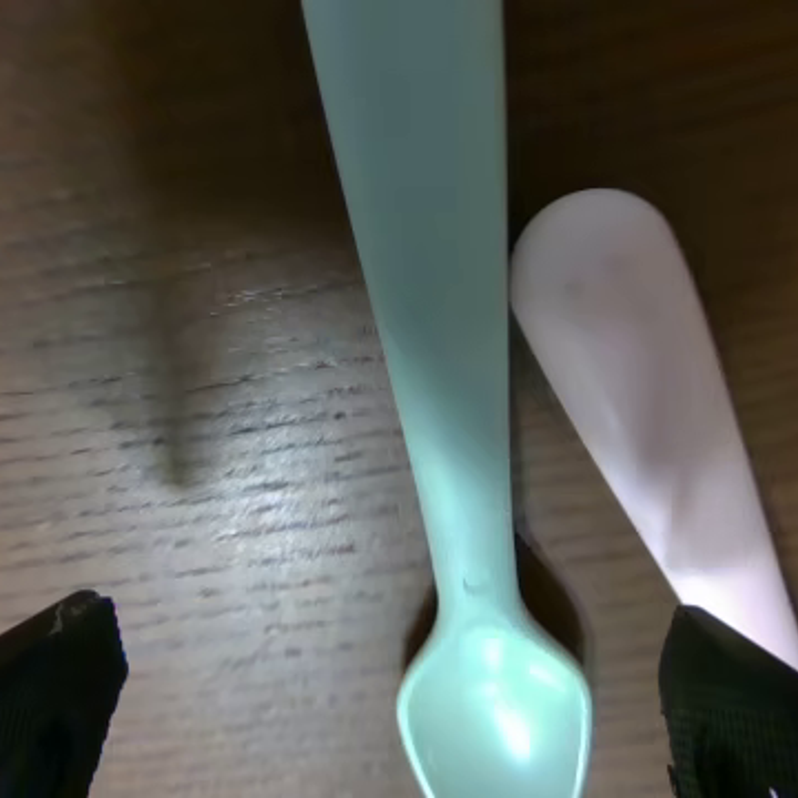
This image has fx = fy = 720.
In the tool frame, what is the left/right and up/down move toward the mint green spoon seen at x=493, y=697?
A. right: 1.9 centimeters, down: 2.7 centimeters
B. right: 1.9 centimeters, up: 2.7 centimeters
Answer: A. right: 1.9 centimeters, down: 2.7 centimeters
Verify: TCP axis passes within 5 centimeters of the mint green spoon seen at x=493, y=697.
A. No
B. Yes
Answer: B. Yes
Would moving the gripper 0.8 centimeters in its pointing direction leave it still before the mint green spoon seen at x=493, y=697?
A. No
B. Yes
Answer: B. Yes
